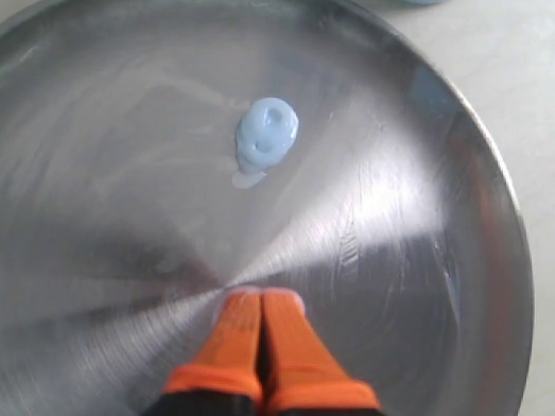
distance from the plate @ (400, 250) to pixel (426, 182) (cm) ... 3.3
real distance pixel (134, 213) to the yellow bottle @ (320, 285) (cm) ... not in frame
